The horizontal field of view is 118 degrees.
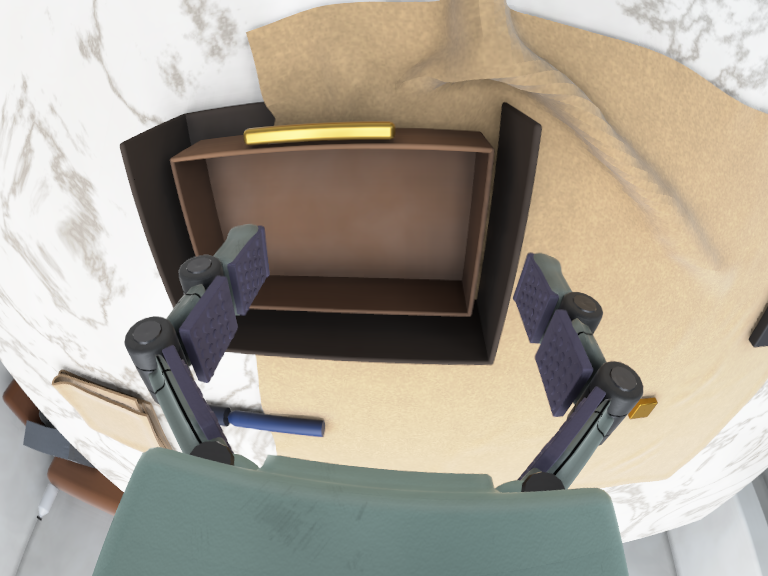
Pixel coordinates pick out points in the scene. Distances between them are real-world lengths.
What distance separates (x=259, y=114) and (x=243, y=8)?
7.1cm

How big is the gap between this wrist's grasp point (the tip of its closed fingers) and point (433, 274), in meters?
0.128

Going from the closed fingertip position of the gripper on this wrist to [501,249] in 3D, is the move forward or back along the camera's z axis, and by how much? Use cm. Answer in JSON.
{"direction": "forward", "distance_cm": 6.5}

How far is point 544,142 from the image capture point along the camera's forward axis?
0.677 ft

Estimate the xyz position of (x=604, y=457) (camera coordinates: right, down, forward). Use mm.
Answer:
(322, 248, 441)

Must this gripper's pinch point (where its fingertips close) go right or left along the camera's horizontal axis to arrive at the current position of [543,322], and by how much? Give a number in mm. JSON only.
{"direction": "right", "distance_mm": 51}

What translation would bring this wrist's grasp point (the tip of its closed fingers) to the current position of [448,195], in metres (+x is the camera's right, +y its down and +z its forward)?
(0.037, -0.050, 0.087)

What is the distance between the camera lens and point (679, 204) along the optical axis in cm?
20.6

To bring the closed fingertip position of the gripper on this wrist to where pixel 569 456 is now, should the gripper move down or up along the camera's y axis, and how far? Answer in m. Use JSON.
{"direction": "down", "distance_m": 0.045}

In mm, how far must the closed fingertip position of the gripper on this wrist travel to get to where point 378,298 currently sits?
110

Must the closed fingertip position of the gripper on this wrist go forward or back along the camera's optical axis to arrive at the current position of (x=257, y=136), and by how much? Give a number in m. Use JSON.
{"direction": "forward", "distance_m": 0.034}

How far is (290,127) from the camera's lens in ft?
0.565

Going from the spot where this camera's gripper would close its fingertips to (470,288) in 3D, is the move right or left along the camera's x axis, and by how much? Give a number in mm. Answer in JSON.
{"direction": "right", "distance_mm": 50}

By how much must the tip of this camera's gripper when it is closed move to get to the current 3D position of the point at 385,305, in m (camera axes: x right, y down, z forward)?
(-0.003, 0.020, 0.103)

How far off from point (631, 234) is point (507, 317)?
0.397 feet

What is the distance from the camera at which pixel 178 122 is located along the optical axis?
20.0cm

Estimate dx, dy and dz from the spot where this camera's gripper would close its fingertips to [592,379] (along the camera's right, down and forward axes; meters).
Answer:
(0.054, 0.034, -0.050)

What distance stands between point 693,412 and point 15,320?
1005mm

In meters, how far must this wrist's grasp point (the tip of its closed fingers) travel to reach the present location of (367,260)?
0.122

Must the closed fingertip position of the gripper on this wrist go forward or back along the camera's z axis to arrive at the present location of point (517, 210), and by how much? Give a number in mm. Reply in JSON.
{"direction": "forward", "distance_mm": 33}
